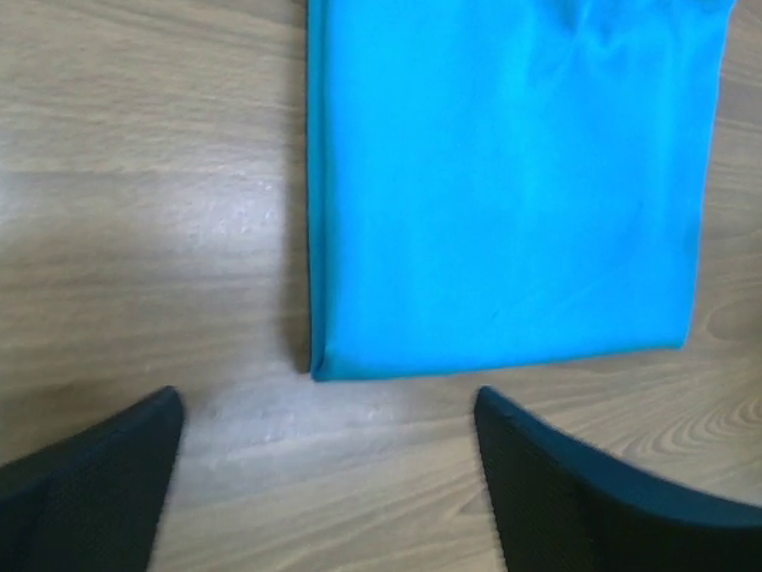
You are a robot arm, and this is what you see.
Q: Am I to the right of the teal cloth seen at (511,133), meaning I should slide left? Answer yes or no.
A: no
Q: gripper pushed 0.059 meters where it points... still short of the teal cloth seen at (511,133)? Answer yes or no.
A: yes
